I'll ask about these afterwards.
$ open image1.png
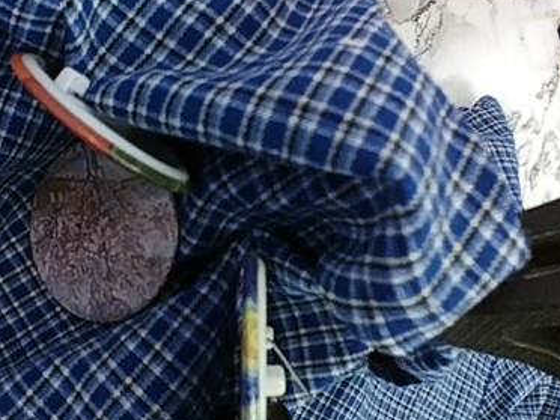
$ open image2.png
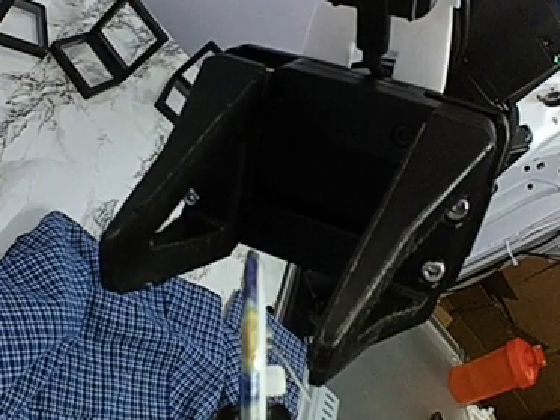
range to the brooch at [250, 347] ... 3 inches
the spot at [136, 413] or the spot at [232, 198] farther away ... The spot at [136, 413]
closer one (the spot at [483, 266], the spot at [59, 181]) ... The spot at [59, 181]
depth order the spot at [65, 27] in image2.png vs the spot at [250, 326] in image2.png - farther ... The spot at [65, 27] in image2.png
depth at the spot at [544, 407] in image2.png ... 108 inches
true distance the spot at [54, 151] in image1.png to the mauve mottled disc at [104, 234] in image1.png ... 1 inch
